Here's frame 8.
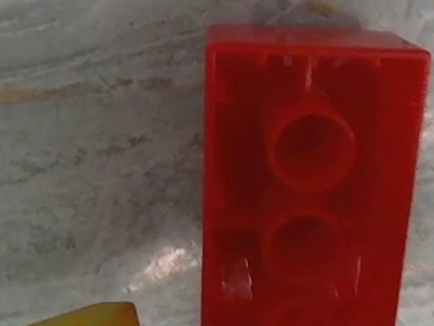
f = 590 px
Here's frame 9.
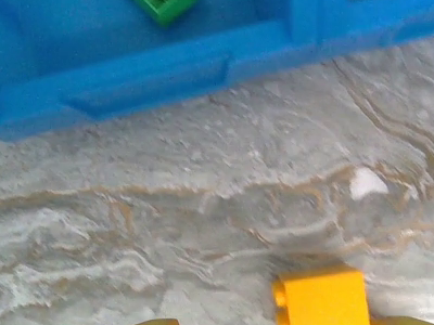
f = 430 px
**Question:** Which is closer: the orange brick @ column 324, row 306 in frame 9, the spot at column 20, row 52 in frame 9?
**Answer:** orange brick @ column 324, row 306 in frame 9

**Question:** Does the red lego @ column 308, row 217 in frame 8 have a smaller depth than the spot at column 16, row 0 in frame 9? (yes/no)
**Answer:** yes

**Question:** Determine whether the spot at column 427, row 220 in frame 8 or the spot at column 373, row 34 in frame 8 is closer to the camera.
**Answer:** spot at column 373, row 34 in frame 8

